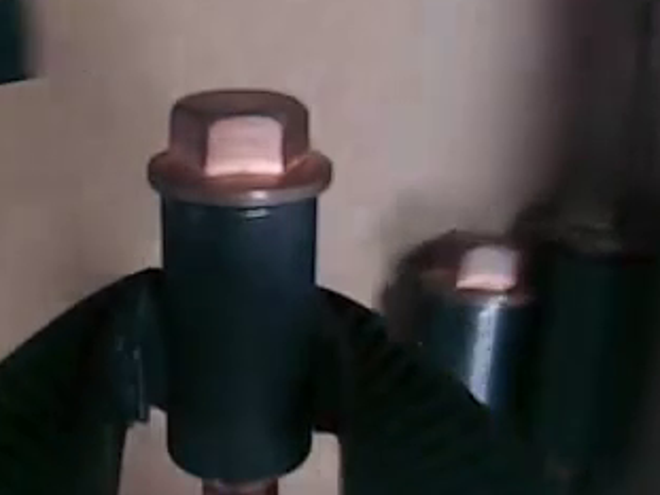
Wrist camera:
which one closer to camera, pixel (506, 262) or the black sleeve at (236, 302)?
Answer:
black sleeve at (236, 302)
hey which is further back, pixel (512, 154) or pixel (202, 313)
Answer:
pixel (512, 154)
From where this photo was taken, how far away is pixel (368, 35) in inches? A rough figure will do. Digits only.
Answer:
7
Pixel (508, 28) vs pixel (412, 472): is the first one farther from the camera? Yes or no?
Answer:
Yes.
the depth at pixel (79, 92) in inches? A rough figure will do. Digits only.
Answer:
7
